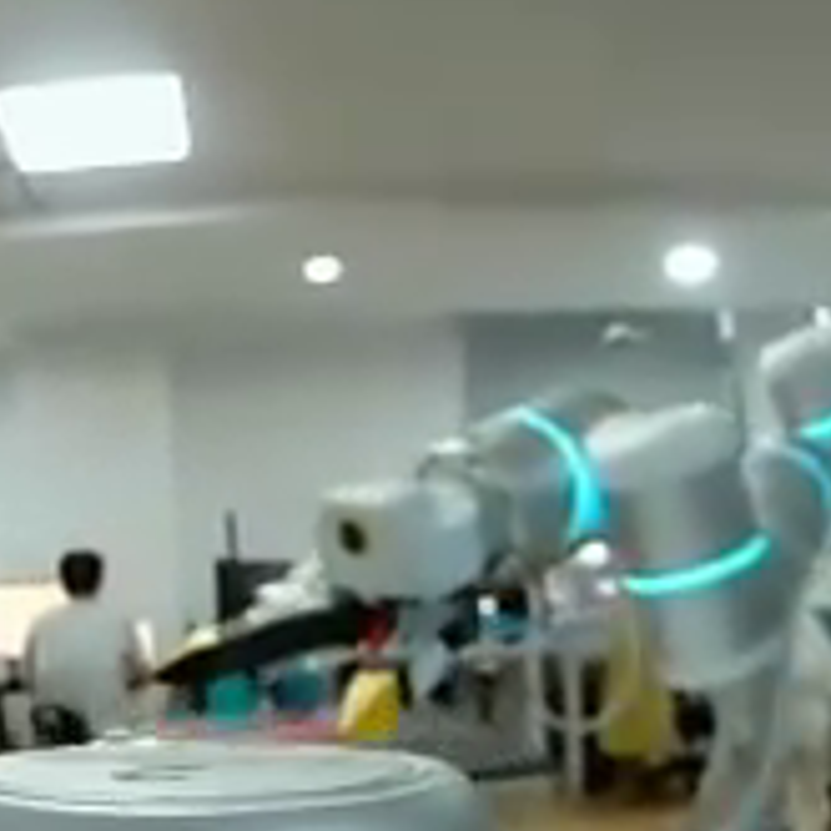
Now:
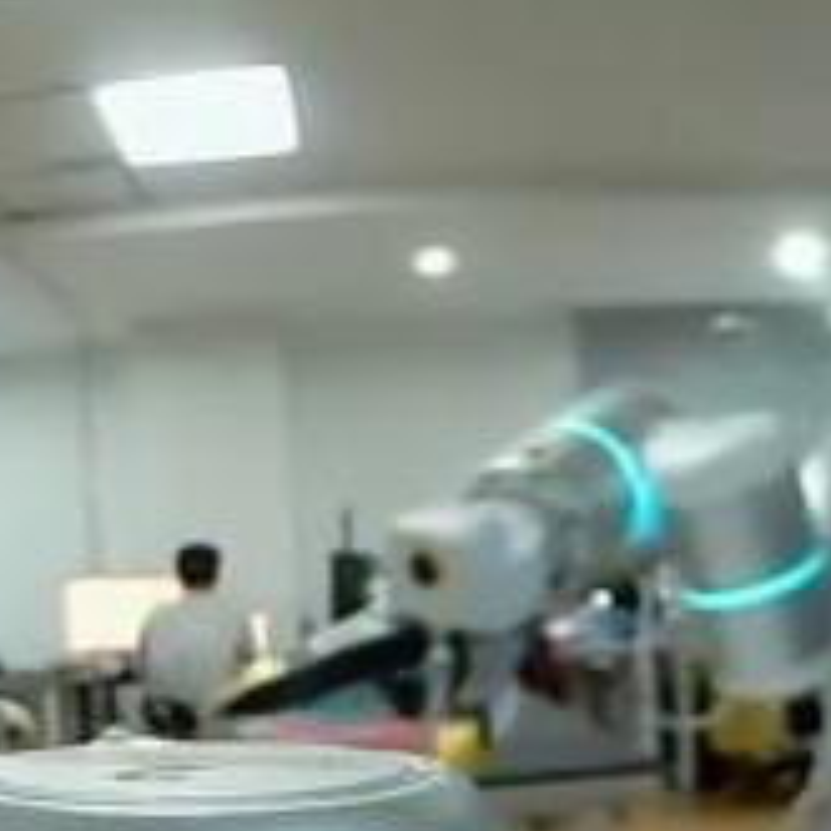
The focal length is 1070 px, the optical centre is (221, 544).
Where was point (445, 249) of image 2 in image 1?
[334, 257]
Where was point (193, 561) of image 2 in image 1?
[77, 568]
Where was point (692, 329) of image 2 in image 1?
[578, 339]
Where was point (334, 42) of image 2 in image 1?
[230, 53]
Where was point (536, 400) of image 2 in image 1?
[424, 407]
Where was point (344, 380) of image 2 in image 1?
[231, 387]
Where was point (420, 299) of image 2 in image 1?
[308, 307]
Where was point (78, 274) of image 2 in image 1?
out of view
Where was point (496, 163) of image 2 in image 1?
[386, 173]
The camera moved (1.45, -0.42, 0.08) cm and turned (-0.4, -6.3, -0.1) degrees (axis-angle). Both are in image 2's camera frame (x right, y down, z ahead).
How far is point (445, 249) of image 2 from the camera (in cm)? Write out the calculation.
In image 1: (334, 257)
Lens distortion: too large to triangulate
Depth ≈ 441.9 cm
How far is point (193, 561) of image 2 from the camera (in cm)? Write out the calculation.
In image 1: (77, 568)
Lens distortion: small
With the camera's turn undone = (77, 568) rotated by (0.4, 6.3, 0.1) degrees = (195, 560)
Shift in x = 195 − 193 = 2 px, too small to triangulate
Depth ≈ 442.6 cm
